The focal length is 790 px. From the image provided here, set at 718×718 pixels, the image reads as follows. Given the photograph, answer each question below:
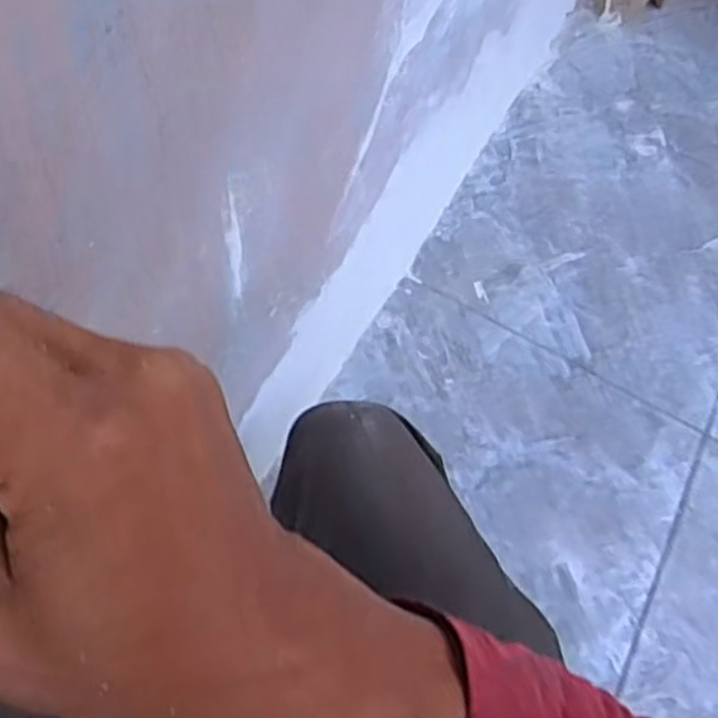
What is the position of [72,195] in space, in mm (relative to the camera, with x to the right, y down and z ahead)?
(-116, -66, 304)

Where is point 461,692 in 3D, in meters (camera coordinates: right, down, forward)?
(0.030, 0.098, 0.276)

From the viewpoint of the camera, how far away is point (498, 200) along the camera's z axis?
1102mm

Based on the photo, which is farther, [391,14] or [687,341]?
[687,341]

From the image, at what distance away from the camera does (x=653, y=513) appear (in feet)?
3.106

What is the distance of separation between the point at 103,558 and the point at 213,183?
0.267 m

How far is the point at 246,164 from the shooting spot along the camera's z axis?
443 millimetres

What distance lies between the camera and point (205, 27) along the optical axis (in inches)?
12.73

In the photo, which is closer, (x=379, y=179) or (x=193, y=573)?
(x=193, y=573)

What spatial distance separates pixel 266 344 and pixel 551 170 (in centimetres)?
63.7

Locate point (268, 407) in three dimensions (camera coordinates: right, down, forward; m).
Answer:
(-0.089, 0.040, 0.781)

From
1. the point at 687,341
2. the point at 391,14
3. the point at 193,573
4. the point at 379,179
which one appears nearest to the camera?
the point at 193,573

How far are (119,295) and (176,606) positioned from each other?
0.223 metres

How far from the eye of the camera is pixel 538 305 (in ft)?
3.415

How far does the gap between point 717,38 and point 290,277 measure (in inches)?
40.22

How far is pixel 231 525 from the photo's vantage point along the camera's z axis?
0.714ft

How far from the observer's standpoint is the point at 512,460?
957 millimetres

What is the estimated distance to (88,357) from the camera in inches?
7.93

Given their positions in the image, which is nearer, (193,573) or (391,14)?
(193,573)

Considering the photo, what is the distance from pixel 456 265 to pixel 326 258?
384mm

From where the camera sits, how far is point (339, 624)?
0.822 ft

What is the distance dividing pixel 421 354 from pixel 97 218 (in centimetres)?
69.3

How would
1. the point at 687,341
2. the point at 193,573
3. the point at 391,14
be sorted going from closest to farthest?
1. the point at 193,573
2. the point at 391,14
3. the point at 687,341
